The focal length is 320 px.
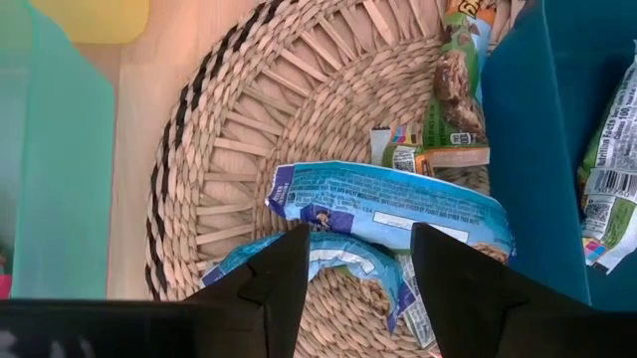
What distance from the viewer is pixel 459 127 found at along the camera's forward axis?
181 mm

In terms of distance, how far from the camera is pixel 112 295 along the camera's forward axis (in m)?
0.180

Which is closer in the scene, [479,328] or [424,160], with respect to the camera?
[479,328]

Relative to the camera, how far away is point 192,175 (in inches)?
7.34

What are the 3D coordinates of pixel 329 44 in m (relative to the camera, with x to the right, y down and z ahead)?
(0.005, -0.088, 0.206)

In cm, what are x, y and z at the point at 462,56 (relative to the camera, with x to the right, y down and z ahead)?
(8.0, -7.2, 18.2)

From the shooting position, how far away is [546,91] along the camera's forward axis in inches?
5.75

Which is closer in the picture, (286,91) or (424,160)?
(424,160)

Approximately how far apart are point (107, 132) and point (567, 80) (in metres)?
0.292

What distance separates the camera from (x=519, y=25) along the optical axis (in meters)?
0.164

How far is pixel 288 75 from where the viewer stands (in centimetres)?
20.1

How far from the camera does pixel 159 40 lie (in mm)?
202

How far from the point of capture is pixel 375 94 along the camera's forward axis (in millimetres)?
203

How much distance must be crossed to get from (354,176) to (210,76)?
0.354 feet

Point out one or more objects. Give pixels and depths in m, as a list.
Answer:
- green bar (453, 89): 0.181 m
- blue bar (393, 203): 0.158 m

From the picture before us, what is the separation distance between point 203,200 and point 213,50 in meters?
0.092

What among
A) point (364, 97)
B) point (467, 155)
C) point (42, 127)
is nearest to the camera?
point (42, 127)
